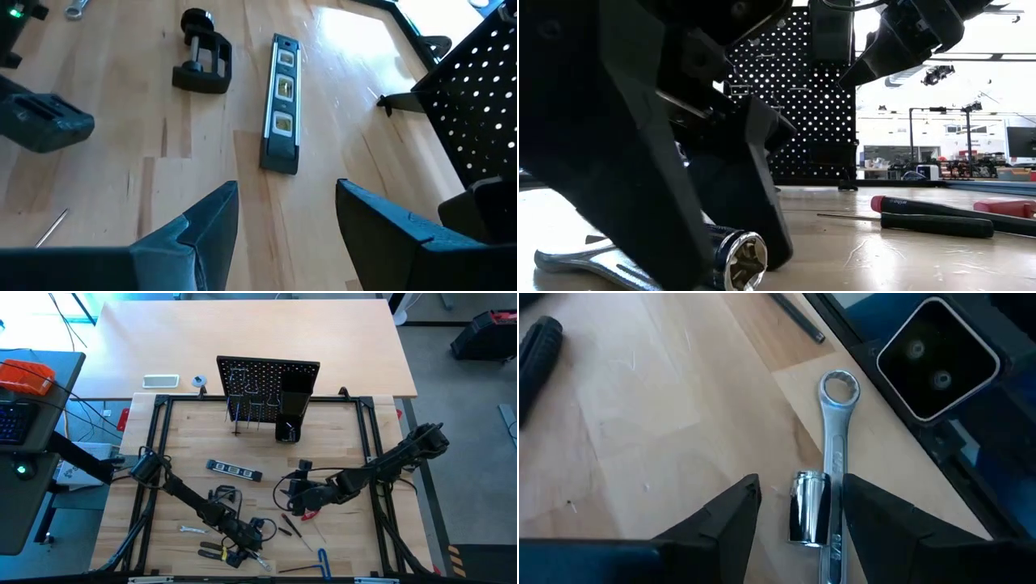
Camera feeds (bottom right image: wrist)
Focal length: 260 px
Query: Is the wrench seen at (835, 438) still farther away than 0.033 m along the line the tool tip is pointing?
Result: No.
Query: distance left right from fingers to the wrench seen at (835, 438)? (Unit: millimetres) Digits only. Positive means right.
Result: 17
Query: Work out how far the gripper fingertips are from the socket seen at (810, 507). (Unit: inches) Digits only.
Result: 0.5
